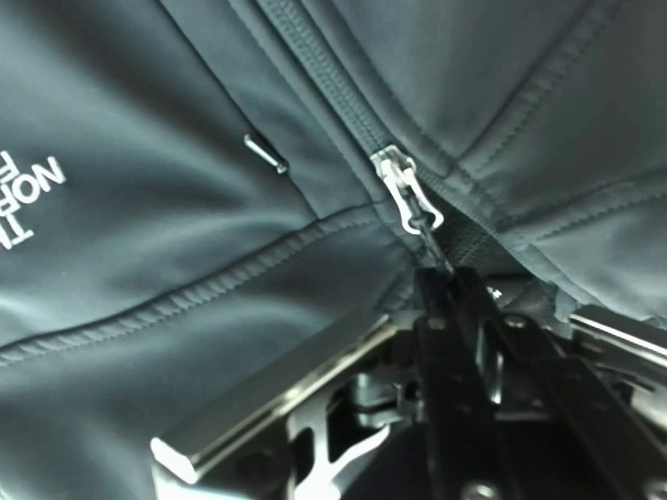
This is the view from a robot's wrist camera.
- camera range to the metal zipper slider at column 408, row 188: 161 mm.
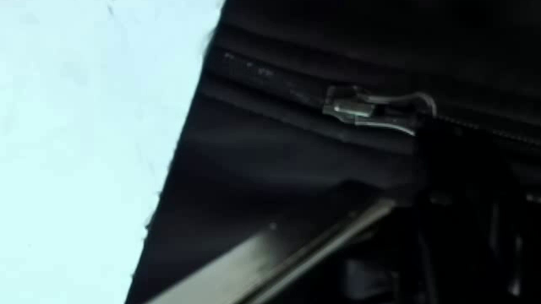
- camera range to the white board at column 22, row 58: 177 mm.
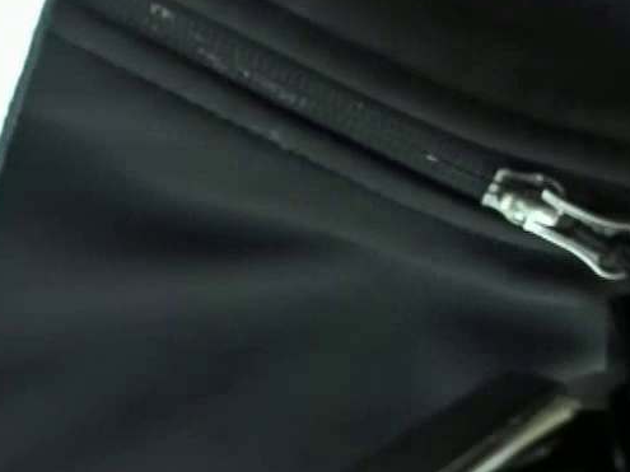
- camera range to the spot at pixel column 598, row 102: 168 mm.
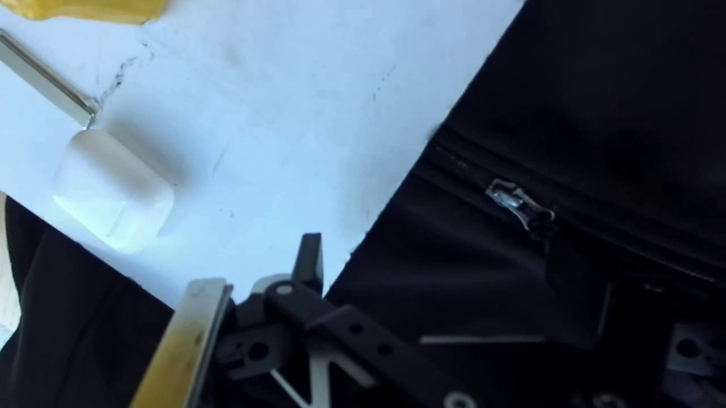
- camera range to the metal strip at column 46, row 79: 190 mm.
